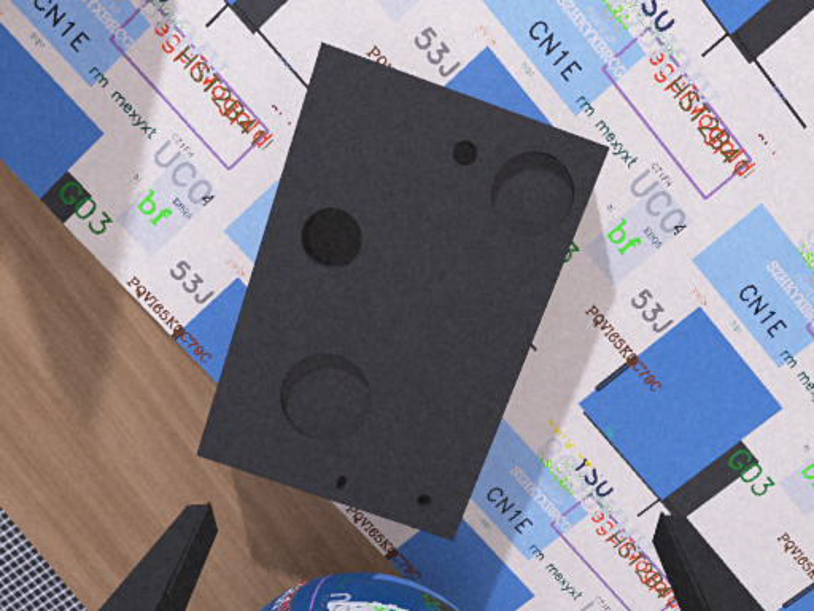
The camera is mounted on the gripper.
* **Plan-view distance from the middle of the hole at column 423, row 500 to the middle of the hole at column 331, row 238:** 13.3 cm
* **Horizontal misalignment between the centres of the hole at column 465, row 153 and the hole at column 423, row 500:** 16.4 cm
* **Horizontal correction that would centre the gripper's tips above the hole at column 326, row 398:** 4.7 cm
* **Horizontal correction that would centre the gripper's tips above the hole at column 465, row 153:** 10.4 cm
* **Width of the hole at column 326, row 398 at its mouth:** 4.3 cm
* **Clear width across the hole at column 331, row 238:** 2.7 cm
